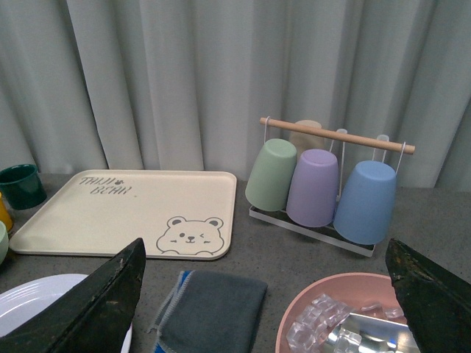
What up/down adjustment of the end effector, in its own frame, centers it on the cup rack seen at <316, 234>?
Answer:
down: 0.265m
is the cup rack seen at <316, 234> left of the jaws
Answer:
no
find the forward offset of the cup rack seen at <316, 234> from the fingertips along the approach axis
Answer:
0.316m
